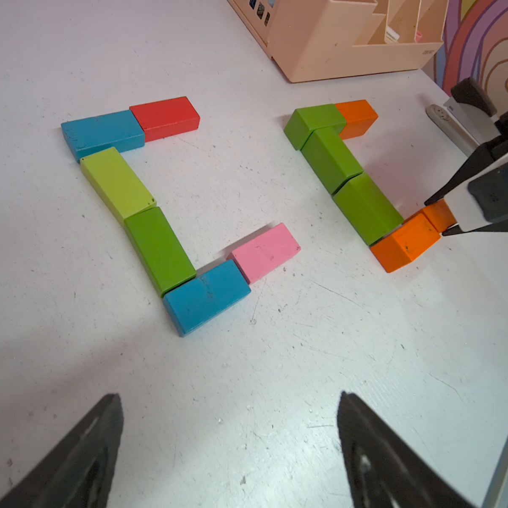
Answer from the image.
I'd like the real length of the blue corner block seen at (208, 295), please.
Answer: 2.4 inches
Across, is the blue corner block seen at (208, 295) bigger than 0.61 inches? Yes or no?
Answer: yes
Let's figure out how wide the pink block seen at (267, 251) is.
Answer: 1.1 inches
What's the depth of the orange end block seen at (436, 212) in this frame?
Answer: 11.6 inches
